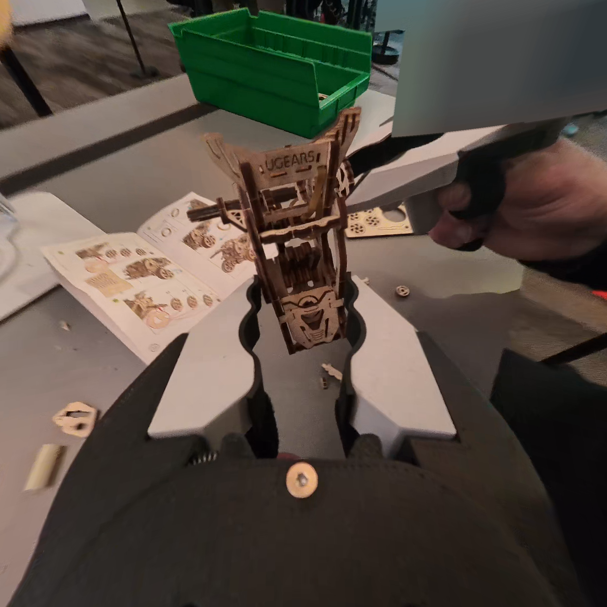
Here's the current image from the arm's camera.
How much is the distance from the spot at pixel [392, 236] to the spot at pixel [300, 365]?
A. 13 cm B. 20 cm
B
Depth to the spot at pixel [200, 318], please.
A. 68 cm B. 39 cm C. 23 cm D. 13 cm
C
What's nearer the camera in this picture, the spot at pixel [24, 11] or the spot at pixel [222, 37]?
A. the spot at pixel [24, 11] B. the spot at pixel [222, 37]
B
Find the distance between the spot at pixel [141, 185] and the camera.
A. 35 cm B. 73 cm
A
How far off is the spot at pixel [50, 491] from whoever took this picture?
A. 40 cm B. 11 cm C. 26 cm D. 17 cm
D
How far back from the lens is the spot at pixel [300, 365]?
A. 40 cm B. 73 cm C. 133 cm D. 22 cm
D
